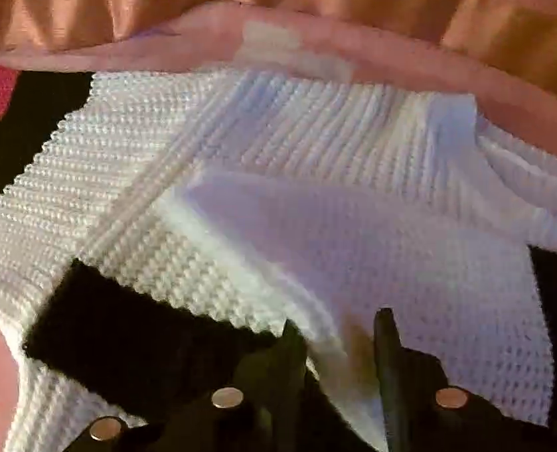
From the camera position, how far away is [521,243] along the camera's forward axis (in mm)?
169

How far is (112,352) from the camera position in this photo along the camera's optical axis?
13.6 cm

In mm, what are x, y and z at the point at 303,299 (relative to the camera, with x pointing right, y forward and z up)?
(8, 135, -24)

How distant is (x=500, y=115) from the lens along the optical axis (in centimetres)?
22.5

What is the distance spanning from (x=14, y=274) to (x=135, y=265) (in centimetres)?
6.2

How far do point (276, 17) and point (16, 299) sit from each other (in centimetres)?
23.1

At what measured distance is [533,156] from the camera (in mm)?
207

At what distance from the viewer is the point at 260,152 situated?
0.194 meters

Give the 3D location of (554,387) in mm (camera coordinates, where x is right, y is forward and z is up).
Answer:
(108, 127, -67)

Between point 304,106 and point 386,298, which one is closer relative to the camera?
point 386,298

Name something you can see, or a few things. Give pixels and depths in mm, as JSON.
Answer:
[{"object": "white knit sweater", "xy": [313, 175], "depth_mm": 185}]

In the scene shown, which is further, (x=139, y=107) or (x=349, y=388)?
(x=139, y=107)

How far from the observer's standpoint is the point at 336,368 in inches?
4.82

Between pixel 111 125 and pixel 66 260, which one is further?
pixel 111 125

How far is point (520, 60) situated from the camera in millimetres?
226

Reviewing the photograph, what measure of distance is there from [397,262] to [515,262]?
5.9cm

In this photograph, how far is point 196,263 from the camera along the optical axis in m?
0.159

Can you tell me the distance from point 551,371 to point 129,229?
186 millimetres
